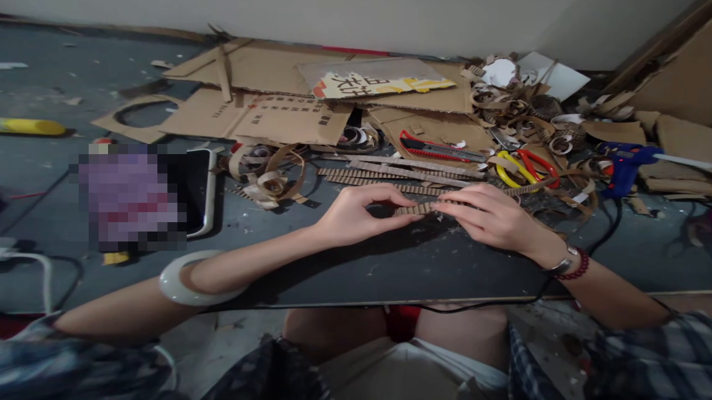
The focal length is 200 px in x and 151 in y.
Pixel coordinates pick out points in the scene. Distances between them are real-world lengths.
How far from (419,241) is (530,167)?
0.796 feet

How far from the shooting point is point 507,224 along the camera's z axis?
148mm

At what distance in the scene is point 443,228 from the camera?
0.252 m

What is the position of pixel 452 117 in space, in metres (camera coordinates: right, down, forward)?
(0.171, -0.201, 0.317)

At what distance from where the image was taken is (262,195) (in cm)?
28.6

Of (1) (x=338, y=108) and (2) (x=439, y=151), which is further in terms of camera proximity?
(1) (x=338, y=108)

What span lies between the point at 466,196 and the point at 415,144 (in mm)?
152

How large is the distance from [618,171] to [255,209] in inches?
21.00

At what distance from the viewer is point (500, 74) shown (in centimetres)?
30.1

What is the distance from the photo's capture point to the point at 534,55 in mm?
324

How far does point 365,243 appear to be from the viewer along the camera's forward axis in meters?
0.265

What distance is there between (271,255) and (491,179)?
314 mm

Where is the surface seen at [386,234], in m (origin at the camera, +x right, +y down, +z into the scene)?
(0.042, 0.061, 0.266)

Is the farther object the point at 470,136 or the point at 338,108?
the point at 338,108

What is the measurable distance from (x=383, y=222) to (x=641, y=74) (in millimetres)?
651

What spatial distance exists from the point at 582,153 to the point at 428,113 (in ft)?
1.004

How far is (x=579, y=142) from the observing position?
0.248 meters

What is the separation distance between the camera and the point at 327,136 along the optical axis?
0.312m

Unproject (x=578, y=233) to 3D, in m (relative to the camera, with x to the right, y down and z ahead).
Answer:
(0.321, 0.068, 0.215)

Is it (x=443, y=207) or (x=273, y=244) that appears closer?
(x=443, y=207)

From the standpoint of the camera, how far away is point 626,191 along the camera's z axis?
0.656 ft
